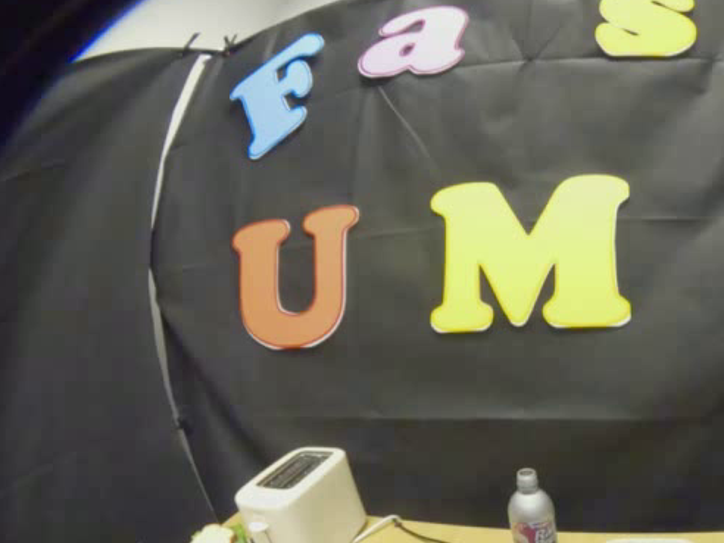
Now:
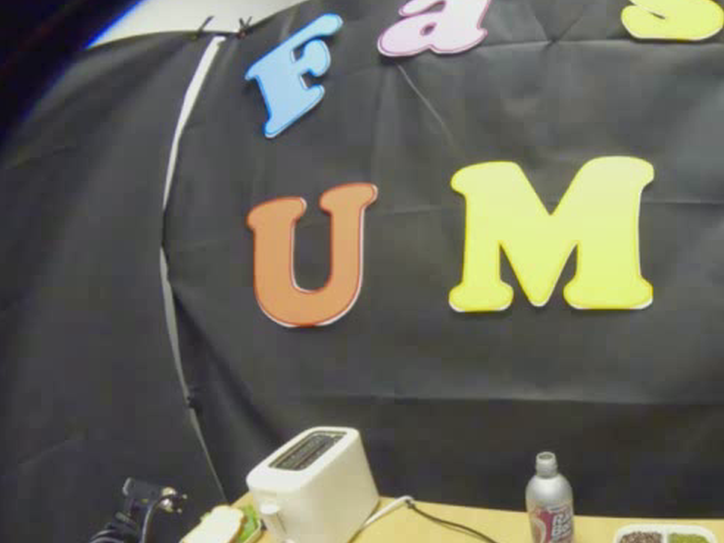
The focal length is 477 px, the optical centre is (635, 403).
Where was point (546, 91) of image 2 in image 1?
[523, 111]
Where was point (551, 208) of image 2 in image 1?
[528, 227]
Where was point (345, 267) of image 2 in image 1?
[328, 288]
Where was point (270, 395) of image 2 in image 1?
[257, 416]
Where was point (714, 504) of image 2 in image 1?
[697, 517]
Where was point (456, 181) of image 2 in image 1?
[436, 202]
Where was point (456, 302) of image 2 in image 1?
[438, 323]
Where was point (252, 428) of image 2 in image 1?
[240, 449]
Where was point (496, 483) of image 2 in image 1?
[480, 501]
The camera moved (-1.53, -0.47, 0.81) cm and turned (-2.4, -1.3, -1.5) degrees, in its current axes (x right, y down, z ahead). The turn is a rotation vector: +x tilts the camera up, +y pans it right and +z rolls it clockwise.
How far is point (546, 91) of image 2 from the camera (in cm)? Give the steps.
Match in image 1: (523, 111)
Lens distortion: too large to triangulate
Estimated depth ~ 68.7 cm
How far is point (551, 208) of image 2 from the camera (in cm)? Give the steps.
Match in image 1: (528, 227)
Lens distortion: too large to triangulate
Estimated depth ~ 75.7 cm
